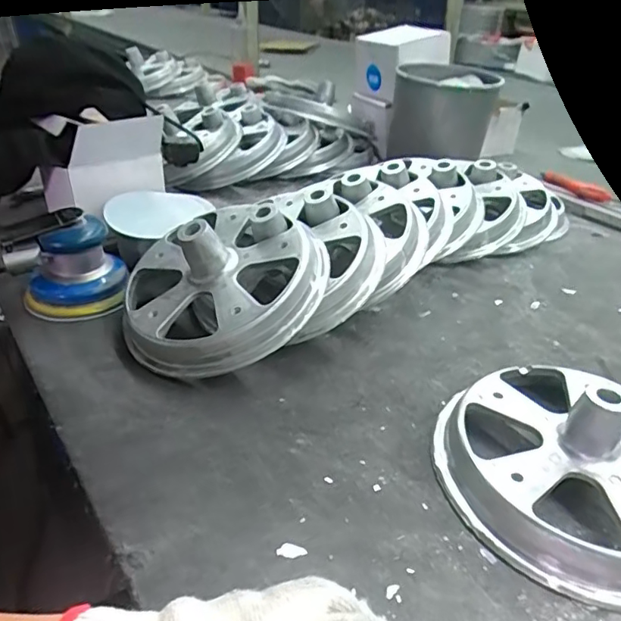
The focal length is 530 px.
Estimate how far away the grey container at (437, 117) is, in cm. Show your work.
Edge pixels: (392, 108), (495, 108)
Physical size: about 18.2 cm
Size in the image = 495 - 392 = 103 px
Distance = focal length * physical size / size in the image = 530 * 18.2 / 103 = 93.7 cm
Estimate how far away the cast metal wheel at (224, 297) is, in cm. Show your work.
Edge pixels: (125, 289), (325, 288)
Physical size: about 18.9 cm
Size in the image = sqrt((325 - 125)^2 + (289 - 288)^2) = 200 px
Distance = focal length * physical size / size in the image = 530 * 18.9 / 200 = 50.1 cm
